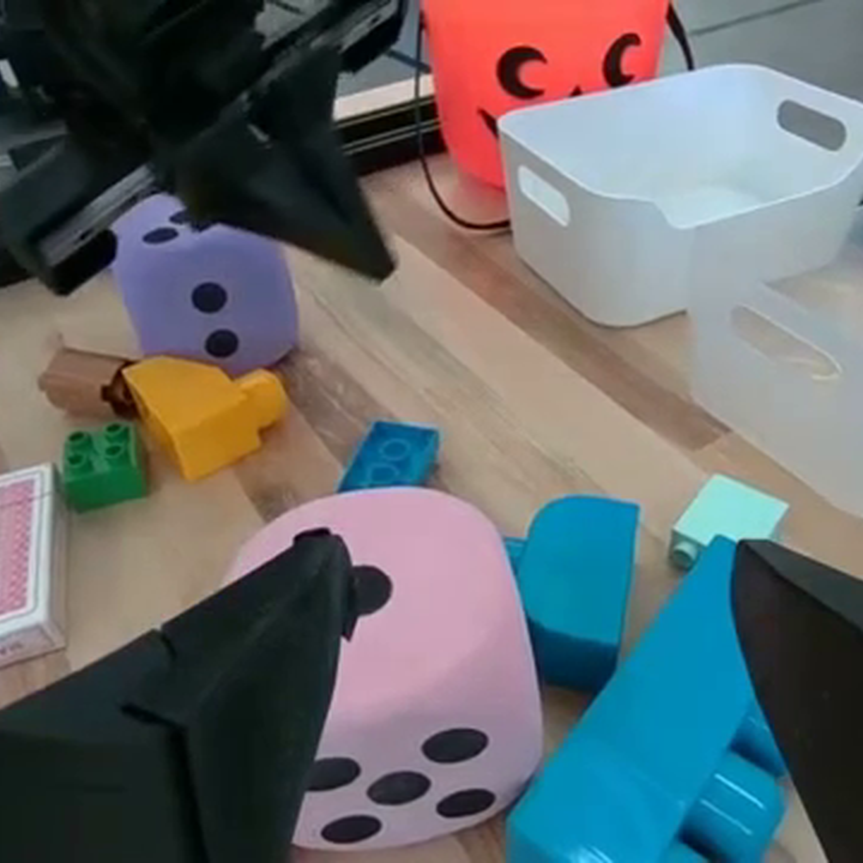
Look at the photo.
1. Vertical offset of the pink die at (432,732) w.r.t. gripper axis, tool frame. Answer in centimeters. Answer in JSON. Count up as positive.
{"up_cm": -8}
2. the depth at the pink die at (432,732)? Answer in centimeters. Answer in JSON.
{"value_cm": 19}
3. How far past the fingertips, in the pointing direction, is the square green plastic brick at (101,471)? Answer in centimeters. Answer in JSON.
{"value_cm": 22}
